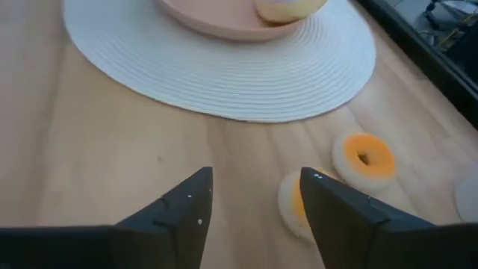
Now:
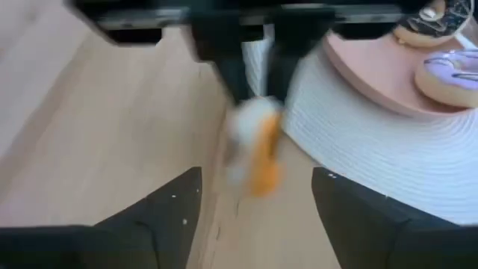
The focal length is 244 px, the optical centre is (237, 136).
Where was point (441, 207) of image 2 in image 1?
[297, 106]
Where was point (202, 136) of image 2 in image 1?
[32, 113]
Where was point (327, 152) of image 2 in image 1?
[177, 92]
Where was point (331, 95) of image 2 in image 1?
[177, 43]
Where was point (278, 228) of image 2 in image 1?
[129, 171]
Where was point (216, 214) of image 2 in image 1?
[54, 179]
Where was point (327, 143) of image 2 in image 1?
[176, 84]
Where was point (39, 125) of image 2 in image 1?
out of view
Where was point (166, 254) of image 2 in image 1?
on the gripper
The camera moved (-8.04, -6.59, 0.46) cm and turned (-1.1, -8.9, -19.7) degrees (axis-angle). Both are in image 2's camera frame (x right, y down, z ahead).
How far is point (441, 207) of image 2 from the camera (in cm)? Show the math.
In image 1: (297, 106)
Lens distortion: small
Corrected for the turn = (297, 106) rotated by (1.1, 8.9, 19.7) degrees = (347, 130)
Shift in x = 347 - 441 = -94 px
Pixels from centre = 347 - 237 = 110 px
Depth = (focal length * move right - pixels from centre * move ahead) / shift = (244 * (-8.04) - 110 * 0.46) / (-94) = (-1961.76 - 50.6) / (-94) = -2012.36 / (-94) = 21.4 cm
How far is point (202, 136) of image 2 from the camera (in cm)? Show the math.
In image 1: (32, 113)
Lens distortion: small
Corrected for the turn = (32, 113) rotated by (1.1, 8.9, 19.7) degrees = (106, 56)
Shift in x = 106 - 202 = -96 px
Pixels from centre = 106 - 237 = -131 px
Depth = (focal length * move right - pixels from centre * move ahead) / shift = (244 * (-8.04) - (-131) * 0.46) / (-96) = (-1961.76 - (-60.26)) / (-96) = -1901.5 / (-96) = 19.8 cm
